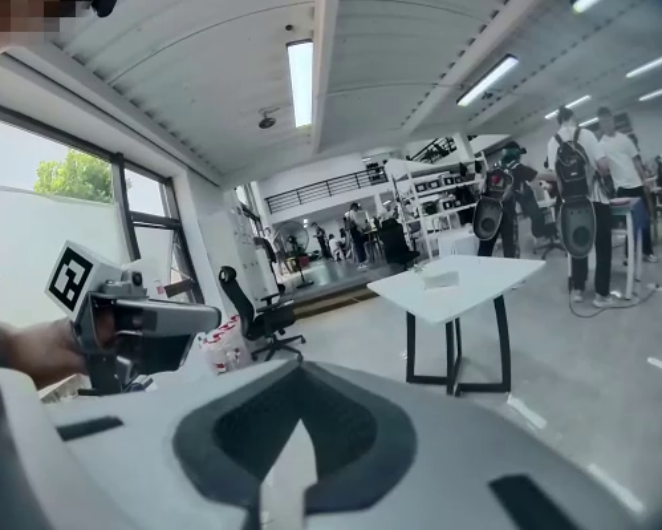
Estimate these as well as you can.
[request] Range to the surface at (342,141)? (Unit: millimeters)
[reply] Somewhere near 3475 mm.
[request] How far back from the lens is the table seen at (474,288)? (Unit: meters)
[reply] 0.730 m.
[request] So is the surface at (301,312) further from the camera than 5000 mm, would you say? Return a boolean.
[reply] False
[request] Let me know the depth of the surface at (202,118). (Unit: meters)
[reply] 1.673 m.
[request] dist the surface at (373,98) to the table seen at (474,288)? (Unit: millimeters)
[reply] Roughly 3028 mm.
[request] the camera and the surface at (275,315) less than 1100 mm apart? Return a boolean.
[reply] False
